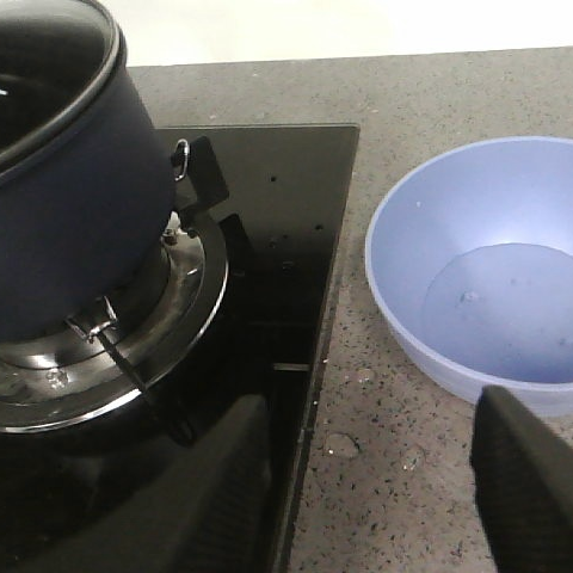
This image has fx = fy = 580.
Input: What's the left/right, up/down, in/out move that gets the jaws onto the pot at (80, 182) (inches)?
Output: 4.6 left, 0.9 up, 5.5 forward
